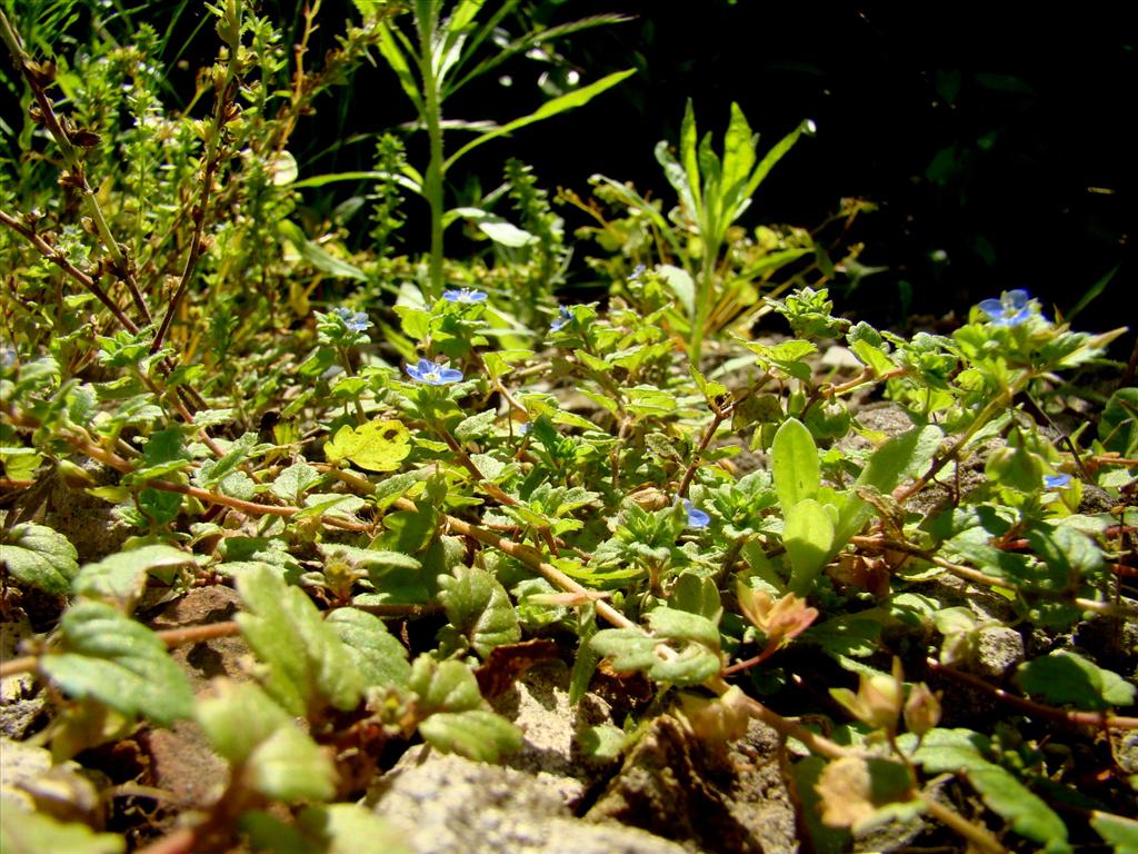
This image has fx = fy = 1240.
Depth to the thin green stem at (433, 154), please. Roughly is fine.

~296 mm

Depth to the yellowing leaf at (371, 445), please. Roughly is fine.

~194 mm

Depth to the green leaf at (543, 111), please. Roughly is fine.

~317 mm

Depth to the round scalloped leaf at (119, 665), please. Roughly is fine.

~138 mm

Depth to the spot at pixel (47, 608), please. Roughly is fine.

~190 mm

